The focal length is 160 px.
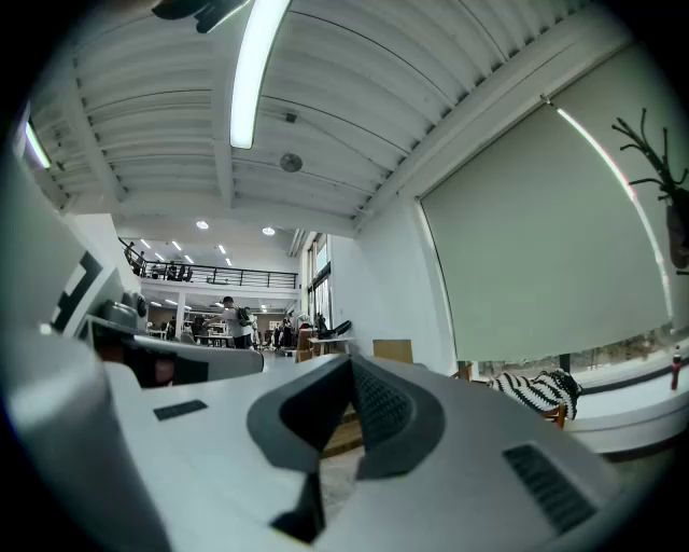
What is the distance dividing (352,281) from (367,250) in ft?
2.04

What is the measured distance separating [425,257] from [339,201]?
1.47 metres

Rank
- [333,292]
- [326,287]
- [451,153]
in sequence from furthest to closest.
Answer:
[326,287]
[333,292]
[451,153]

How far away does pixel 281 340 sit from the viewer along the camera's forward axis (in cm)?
499.3

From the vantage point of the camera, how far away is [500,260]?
1.01 meters

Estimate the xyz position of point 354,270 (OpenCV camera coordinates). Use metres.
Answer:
(0.065, -0.101, 2.674)

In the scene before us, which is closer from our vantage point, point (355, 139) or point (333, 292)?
point (355, 139)

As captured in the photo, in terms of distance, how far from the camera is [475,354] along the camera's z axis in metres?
1.11

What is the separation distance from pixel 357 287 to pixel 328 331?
0.81 m

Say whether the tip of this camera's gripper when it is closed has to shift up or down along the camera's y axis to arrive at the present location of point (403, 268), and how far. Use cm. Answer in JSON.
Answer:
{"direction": "up", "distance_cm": 13.1}

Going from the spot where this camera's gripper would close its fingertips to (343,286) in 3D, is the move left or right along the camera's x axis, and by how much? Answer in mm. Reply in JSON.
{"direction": "left", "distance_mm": 119}

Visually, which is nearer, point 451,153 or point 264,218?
point 451,153

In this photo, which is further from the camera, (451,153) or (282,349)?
(282,349)

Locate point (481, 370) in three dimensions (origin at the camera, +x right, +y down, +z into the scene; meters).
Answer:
(1.232, 0.886, 1.147)

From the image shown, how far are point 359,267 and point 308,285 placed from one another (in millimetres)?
3385

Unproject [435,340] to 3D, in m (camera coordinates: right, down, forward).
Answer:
(0.748, 0.566, 1.285)

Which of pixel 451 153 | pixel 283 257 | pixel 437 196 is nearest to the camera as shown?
pixel 451 153

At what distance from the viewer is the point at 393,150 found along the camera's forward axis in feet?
4.91

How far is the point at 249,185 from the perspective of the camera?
5.644 feet

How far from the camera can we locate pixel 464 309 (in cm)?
125.8

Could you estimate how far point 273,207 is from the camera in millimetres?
2068

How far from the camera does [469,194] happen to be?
122.2 centimetres

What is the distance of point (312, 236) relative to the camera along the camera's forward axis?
5.60m

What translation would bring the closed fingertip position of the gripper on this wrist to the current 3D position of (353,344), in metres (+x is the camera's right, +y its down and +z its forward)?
(0.053, 1.055, 2.402)

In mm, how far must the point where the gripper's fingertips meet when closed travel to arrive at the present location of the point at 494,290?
1478

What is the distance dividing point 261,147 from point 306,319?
183.93 inches

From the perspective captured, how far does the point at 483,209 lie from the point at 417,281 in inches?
35.87
